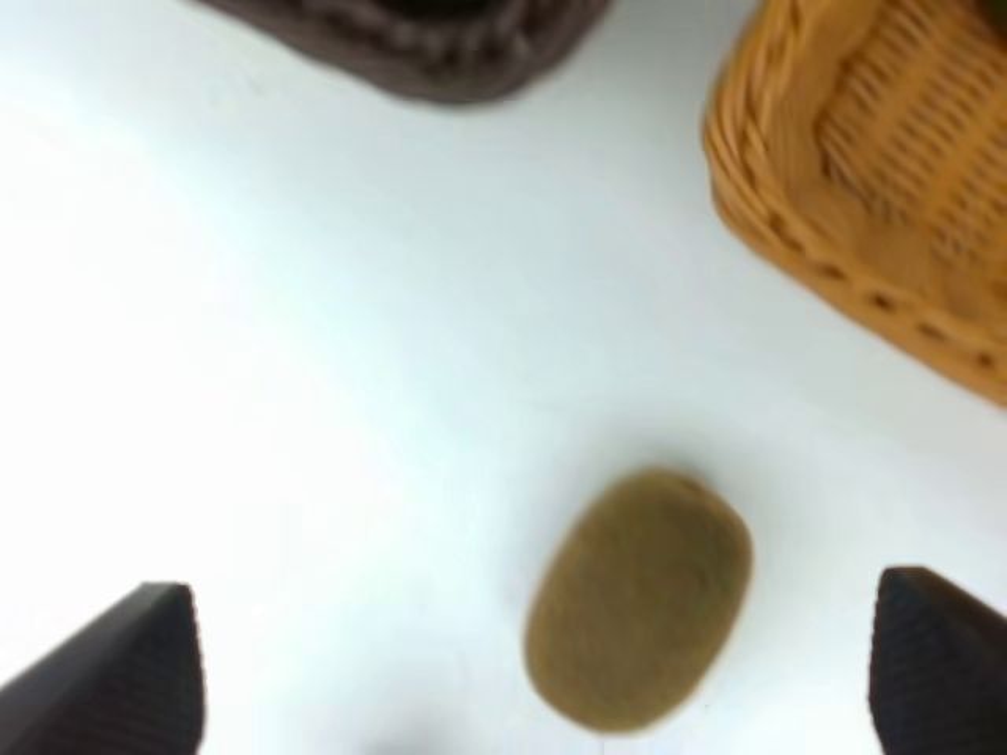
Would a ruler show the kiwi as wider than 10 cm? No
